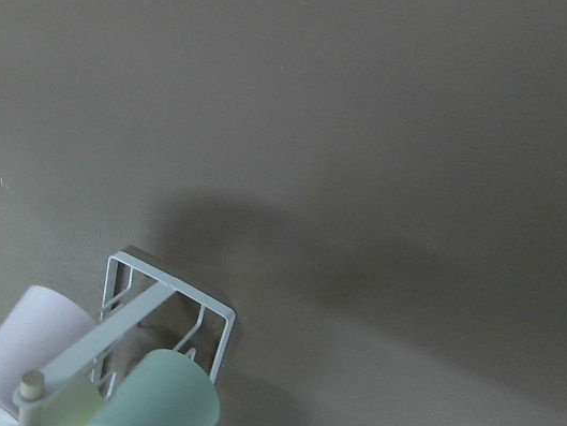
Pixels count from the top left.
(1) Need depth of pixel (322, 92) from the camera.
(a) 20 inches (b) 29 inches (c) 14 inches (d) 9 inches
Solution: (c) 14 inches
(2) I'd like to know the distance between pixel (268, 149) and pixel (5, 363).
(a) 19 inches (b) 10 inches
Solution: (b) 10 inches
(3) So which is further, pixel (106, 23) or pixel (106, 218)?
(a) pixel (106, 218) (b) pixel (106, 23)
Solution: (a) pixel (106, 218)
(4) What is the distance between the camera and pixel (5, 363)?
(a) 23 inches (b) 40 inches (c) 14 inches (d) 8 inches
Solution: (c) 14 inches
(5) Quick one: depth of pixel (128, 61)?
(a) 29 inches (b) 8 inches (c) 16 inches (d) 55 inches
Solution: (c) 16 inches
